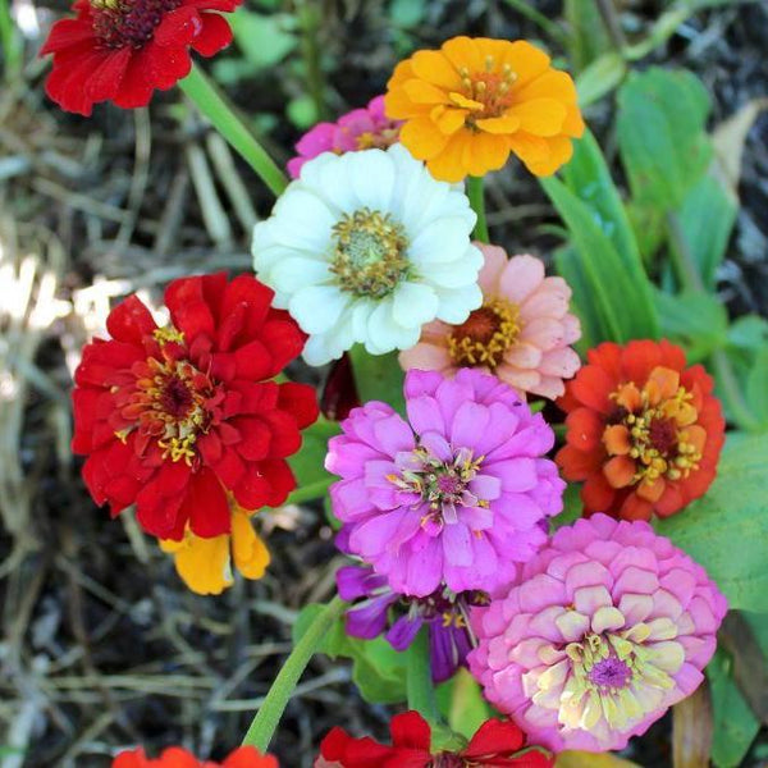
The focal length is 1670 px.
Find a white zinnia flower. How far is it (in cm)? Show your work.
Location: (369, 252)
Opposite edges: (254, 255), (476, 250)
Size in the image = sqrt((476 - 254)^2 + (255 - 250)^2) = 222 px
Real size: about 6.5 cm
Distance from the camera = focal length * real size / size in the image = 1670 * 6.5 / 222 = 48.9 cm
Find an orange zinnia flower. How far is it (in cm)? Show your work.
Location: (484, 106)
Opposite edges: (387, 99), (581, 119)
Size in the image = sqrt((581 - 387)^2 + (119 - 99)^2) = 195 px
Real size: about 5.5 cm
Distance from the camera = focal length * real size / size in the image = 1670 * 5.5 / 195 = 47.1 cm
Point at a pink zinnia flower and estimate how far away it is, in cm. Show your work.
Location: (597, 635)
Opposite edges: (497, 707), (699, 566)
Size in the image = sqrt((699 - 497)^2 + (707 - 566)^2) = 246 px
Real size: about 6.6 cm
Distance from the camera = focal length * real size / size in the image = 1670 * 6.6 / 246 = 44.8 cm
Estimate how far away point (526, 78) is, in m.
0.485
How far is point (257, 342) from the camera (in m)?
0.458
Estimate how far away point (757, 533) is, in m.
0.495
